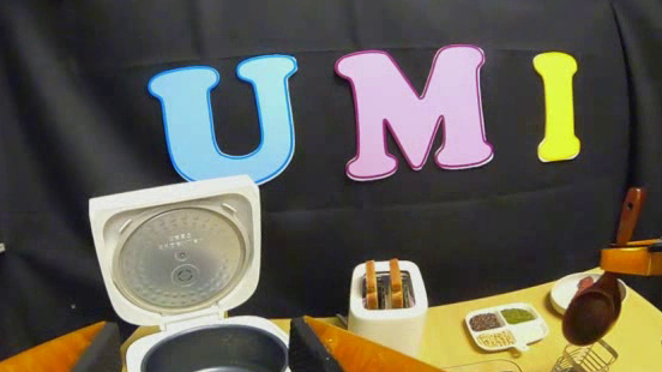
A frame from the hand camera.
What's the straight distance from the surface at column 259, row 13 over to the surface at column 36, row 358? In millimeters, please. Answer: They're about 834mm apart.
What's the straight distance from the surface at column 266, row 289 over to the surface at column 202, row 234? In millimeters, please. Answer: They're about 385mm apart.
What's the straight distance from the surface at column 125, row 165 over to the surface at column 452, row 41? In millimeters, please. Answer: They're about 829mm apart.
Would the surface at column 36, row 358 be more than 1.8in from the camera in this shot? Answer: yes
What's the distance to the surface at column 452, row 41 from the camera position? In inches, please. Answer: It's about 32.3in away.
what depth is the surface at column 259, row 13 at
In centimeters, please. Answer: The depth is 75.7cm.
